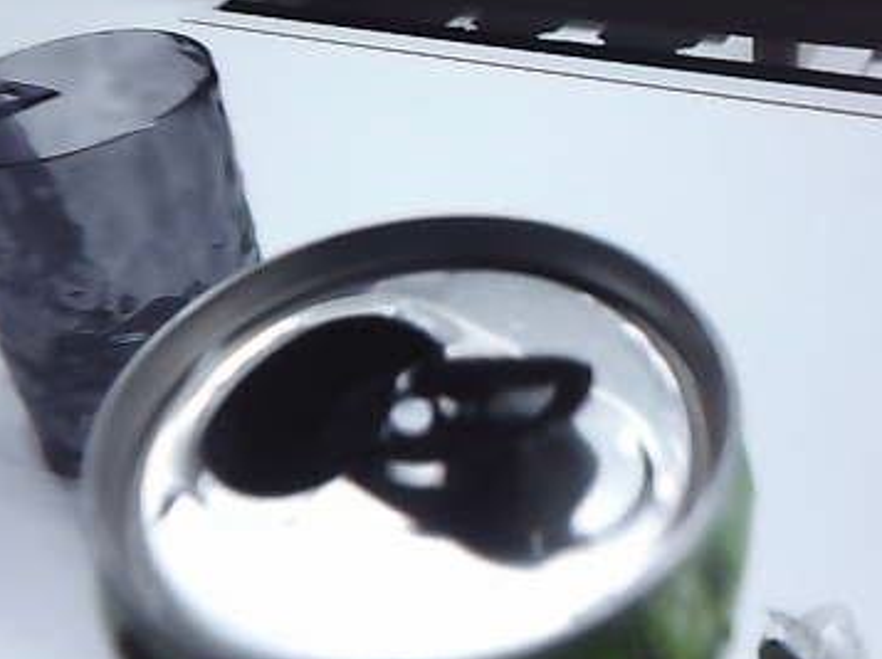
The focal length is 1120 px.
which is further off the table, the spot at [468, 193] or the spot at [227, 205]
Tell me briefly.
It's the spot at [227, 205].
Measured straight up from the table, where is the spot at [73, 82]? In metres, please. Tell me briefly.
It's 0.087 m up.
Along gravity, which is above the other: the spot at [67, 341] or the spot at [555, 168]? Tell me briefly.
The spot at [67, 341] is higher.
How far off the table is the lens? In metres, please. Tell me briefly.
The camera is at 0.208 m.
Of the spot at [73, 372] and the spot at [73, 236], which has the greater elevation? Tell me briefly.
The spot at [73, 236] is higher.
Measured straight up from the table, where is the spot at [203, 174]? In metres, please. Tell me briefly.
It's 0.079 m up.
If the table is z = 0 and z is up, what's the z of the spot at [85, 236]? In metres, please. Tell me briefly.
Its height is 0.078 m.
